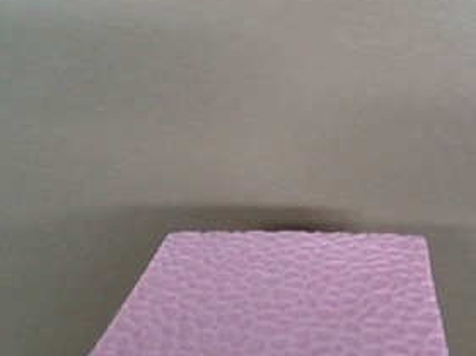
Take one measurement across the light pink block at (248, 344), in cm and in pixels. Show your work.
Physical span ≈ 5.9 cm
Opposite edges: (97, 342), (446, 348)
Span in pixels = √((446 − 97)² + (348 − 342)²) = 349 px
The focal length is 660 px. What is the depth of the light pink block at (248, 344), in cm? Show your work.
Depth = focal length × physical span ÷ span in pixels = 660 × 5.9 ÷ 349 = 11.2 cm
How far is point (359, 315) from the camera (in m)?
0.118
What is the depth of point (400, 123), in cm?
18.2
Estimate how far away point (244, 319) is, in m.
0.117
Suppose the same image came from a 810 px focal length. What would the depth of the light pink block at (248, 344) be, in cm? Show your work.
Depth = focal length × physical span ÷ span in pixels = 810 × 5.9 ÷ 349 = 13.7 cm
